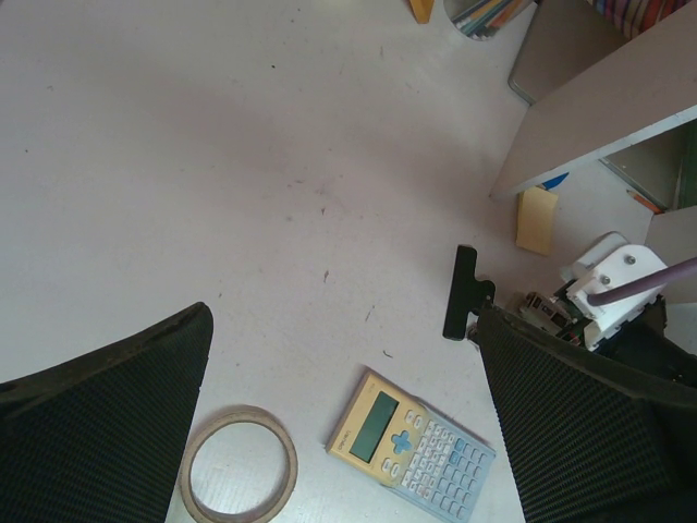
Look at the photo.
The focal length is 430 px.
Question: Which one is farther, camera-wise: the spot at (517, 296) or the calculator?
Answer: the spot at (517, 296)

